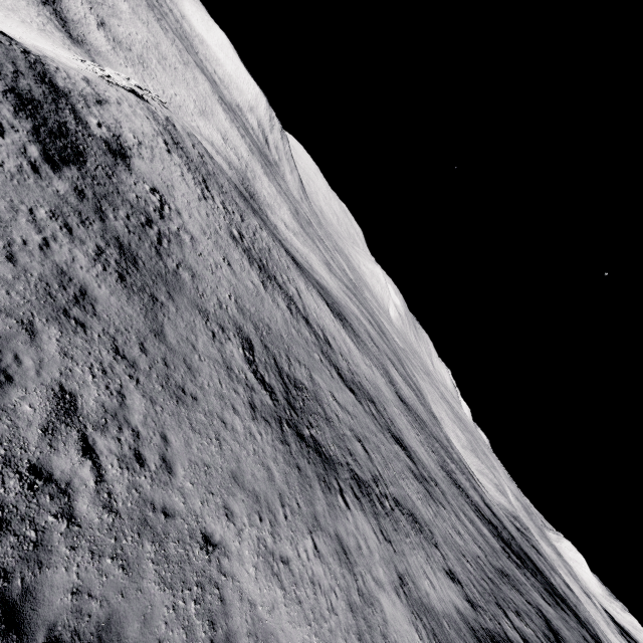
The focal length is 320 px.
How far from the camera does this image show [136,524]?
6.89 m

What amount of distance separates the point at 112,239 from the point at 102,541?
11.2 m

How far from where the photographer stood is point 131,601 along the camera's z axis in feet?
19.5

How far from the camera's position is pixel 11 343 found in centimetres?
731

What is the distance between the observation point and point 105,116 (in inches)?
805

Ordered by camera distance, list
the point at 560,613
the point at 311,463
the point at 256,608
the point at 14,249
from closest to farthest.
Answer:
1. the point at 256,608
2. the point at 14,249
3. the point at 311,463
4. the point at 560,613

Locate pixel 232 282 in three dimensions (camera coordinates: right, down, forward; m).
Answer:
(-5.94, -2.58, 21.48)

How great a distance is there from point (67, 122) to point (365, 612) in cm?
2485

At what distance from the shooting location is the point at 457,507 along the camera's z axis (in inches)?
1364

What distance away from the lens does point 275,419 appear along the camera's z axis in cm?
1475

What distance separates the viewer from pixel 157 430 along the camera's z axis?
8984mm

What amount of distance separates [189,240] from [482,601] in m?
29.7

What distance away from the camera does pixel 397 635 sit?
11.8 metres

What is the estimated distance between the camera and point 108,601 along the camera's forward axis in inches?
223

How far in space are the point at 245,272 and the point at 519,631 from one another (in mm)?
32268

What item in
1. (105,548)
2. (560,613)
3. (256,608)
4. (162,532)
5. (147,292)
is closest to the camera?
(105,548)

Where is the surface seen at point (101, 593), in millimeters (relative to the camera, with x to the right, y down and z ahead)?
(-3873, 4795, 5672)

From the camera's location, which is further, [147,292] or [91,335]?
[147,292]

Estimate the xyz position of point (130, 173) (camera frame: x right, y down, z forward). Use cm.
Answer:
(-1092, -846, 1834)

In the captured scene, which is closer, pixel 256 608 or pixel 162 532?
pixel 162 532

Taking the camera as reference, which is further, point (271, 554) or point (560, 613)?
point (560, 613)

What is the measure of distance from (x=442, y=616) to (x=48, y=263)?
2202cm

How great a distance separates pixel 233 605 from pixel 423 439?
1724 inches
